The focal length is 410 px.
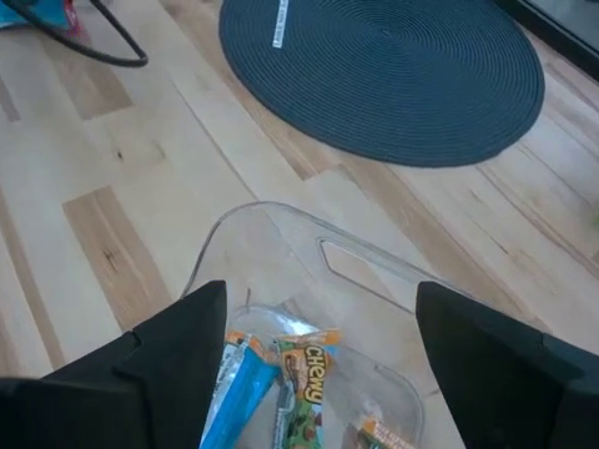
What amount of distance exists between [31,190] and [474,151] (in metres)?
0.39

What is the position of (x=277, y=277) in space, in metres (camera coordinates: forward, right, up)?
(0.303, -0.017, -0.040)

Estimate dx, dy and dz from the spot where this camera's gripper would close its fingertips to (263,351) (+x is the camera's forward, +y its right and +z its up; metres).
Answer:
(0.158, -0.030, -0.065)

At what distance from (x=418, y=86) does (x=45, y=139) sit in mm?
364

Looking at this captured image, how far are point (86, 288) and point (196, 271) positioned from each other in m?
0.08

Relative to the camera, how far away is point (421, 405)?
10.69 inches

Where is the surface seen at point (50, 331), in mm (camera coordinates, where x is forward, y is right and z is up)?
(257, -163, -70)

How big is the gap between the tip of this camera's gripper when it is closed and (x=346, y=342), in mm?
190

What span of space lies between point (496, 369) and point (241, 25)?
1.507ft

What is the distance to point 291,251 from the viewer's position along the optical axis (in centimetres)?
31.6

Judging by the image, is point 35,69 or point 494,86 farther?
point 494,86

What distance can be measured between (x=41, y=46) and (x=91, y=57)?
5.0 centimetres

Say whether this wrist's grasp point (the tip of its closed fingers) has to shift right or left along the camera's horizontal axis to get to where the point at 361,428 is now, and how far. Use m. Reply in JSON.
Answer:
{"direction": "right", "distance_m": 0.030}

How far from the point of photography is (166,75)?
392 mm

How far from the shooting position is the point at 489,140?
414 millimetres

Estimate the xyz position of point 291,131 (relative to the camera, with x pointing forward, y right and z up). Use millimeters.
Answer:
(380, -8, 87)

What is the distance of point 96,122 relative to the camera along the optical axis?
34.9 centimetres

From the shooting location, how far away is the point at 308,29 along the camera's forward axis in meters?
0.46

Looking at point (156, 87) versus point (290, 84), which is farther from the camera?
point (290, 84)

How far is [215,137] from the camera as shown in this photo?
1.188 feet

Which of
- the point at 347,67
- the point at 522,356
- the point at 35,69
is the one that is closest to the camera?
the point at 522,356

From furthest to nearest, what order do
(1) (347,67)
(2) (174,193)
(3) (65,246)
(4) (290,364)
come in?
(1) (347,67) > (2) (174,193) > (3) (65,246) > (4) (290,364)

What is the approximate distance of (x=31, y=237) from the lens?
287 mm

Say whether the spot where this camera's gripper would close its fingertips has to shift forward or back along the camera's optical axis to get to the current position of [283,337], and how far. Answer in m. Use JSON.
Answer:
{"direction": "forward", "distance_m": 0.156}

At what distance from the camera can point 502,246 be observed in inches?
13.79

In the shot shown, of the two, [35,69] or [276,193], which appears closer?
[276,193]

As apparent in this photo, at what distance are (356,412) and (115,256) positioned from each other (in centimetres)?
19.9
